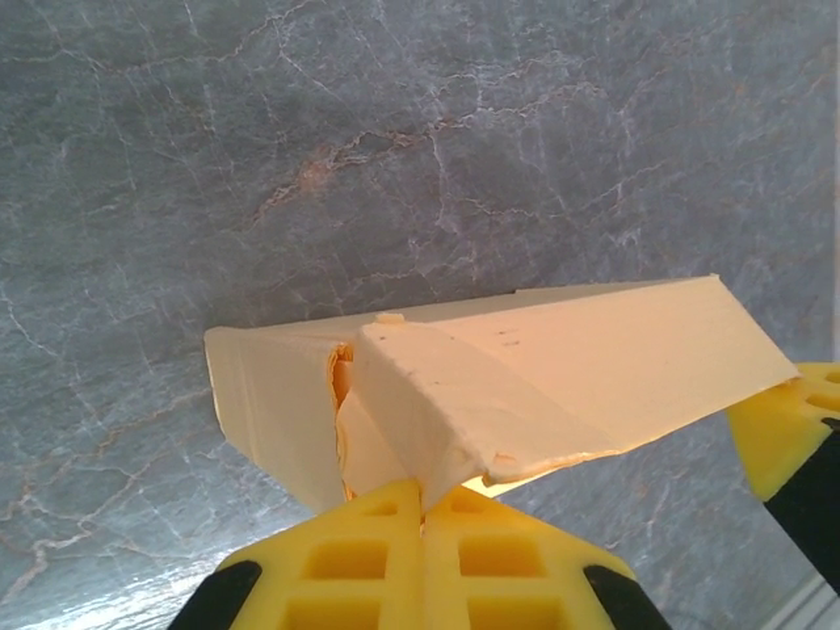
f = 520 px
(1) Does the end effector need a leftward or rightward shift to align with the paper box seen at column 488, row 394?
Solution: Right.
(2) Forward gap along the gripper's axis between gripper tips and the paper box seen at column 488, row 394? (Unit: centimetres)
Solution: About 1.3 centimetres.
